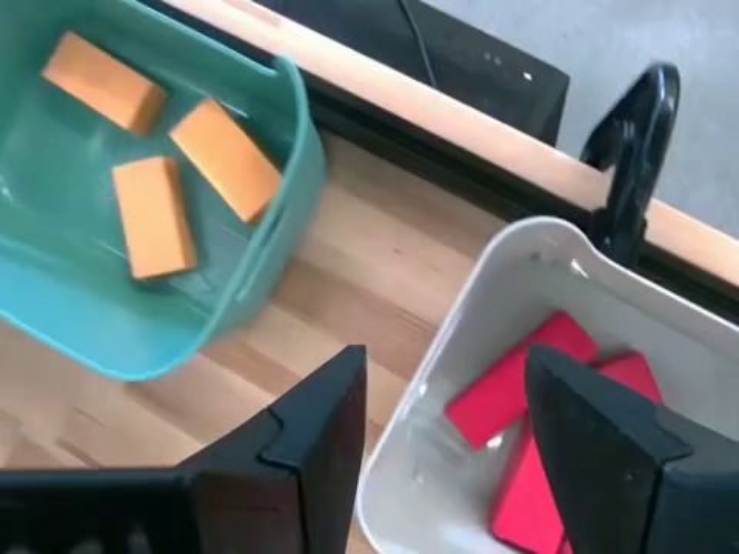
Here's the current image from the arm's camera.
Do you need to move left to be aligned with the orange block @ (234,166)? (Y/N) Y.
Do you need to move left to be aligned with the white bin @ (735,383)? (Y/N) N.
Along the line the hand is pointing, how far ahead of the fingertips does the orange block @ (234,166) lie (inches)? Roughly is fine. 6in.
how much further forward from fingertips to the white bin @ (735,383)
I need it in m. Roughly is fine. The white bin @ (735,383) is 0.11m ahead.
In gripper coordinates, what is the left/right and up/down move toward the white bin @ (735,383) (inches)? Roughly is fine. Move the gripper 6in right and 3in down.
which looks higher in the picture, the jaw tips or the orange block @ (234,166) The orange block @ (234,166) is higher in the picture.
